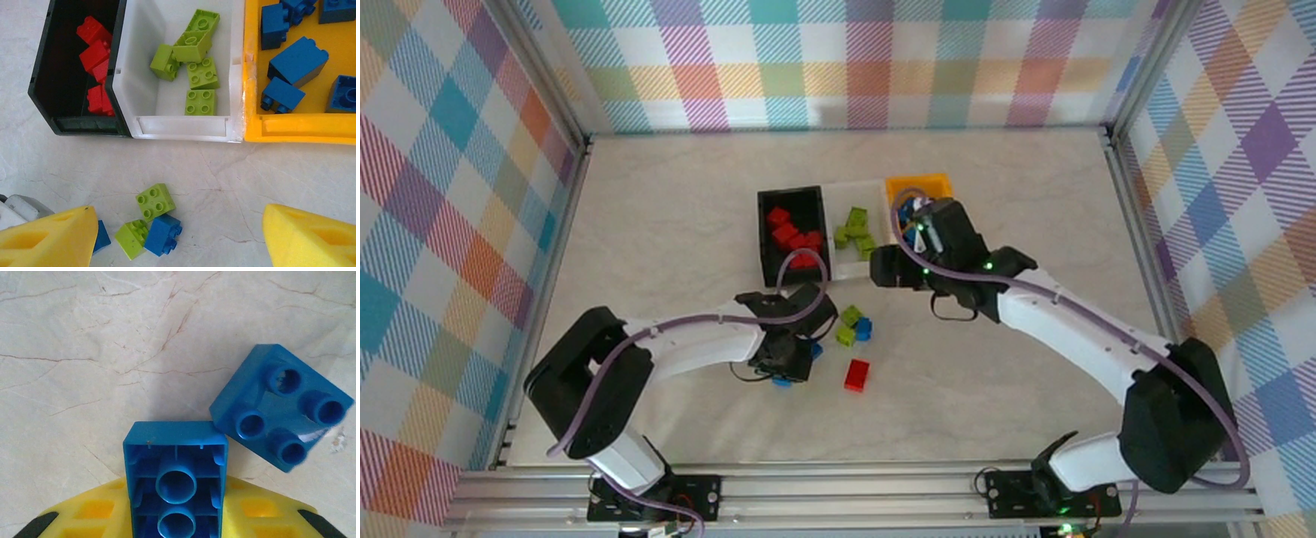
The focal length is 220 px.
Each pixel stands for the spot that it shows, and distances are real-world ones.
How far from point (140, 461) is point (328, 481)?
0.082 meters

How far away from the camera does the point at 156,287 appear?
0.078 m

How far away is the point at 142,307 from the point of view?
0.262ft

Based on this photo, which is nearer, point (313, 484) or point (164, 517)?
point (164, 517)

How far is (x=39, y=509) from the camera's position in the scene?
0.106 metres

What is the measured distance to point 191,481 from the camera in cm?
7.3

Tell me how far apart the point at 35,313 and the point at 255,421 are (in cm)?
8.9

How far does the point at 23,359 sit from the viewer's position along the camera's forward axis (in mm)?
87

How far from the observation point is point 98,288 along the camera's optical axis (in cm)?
7.9

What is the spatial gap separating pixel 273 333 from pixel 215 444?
4.7cm

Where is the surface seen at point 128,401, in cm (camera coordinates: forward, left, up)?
(9.0, 1.9, 0.2)

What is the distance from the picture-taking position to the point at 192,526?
0.074 metres

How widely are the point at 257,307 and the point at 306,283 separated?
1.8cm

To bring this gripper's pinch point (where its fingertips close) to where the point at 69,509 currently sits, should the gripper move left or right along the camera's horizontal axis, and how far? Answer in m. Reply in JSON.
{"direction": "left", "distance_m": 0.032}

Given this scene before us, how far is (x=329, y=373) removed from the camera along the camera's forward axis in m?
0.082

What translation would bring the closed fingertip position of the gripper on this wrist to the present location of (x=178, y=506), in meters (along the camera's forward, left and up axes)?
(-0.019, -0.001, 0.001)

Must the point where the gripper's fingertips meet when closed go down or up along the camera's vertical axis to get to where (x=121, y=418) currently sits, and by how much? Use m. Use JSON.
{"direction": "up", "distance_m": 0.030}

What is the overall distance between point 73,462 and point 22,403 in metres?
0.033

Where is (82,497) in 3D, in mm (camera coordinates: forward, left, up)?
(71, 30, -30)

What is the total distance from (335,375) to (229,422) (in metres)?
0.049

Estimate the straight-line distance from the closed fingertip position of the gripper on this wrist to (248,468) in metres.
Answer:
0.032

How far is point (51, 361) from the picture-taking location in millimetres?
87

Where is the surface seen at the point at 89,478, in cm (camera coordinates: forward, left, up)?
(10.0, 3.9, -3.4)
